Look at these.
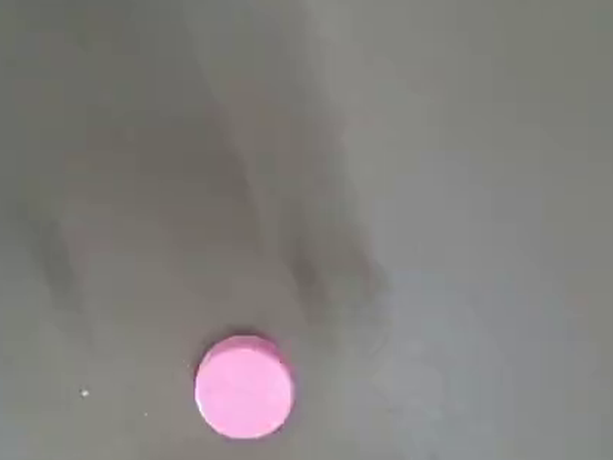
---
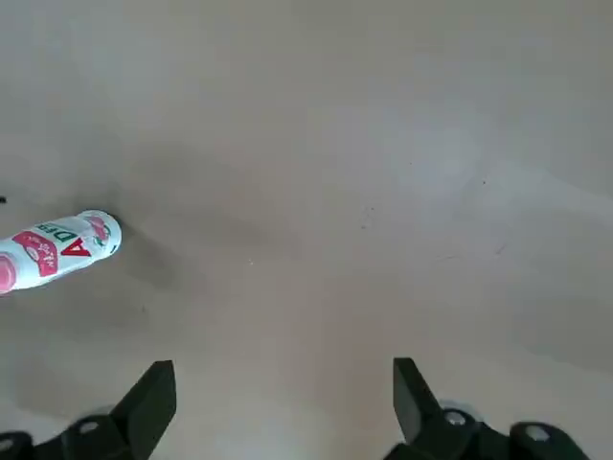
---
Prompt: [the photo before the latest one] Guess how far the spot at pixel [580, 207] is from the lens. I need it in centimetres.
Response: 22.5

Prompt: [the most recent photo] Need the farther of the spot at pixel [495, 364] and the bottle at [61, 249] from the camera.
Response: spot at pixel [495, 364]

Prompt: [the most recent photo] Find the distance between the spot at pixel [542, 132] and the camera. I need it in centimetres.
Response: 48.3

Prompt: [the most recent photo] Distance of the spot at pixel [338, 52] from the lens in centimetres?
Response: 46.4

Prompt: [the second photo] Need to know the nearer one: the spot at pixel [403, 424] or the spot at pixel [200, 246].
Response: spot at pixel [403, 424]

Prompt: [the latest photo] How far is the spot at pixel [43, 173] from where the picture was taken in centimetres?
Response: 49.3

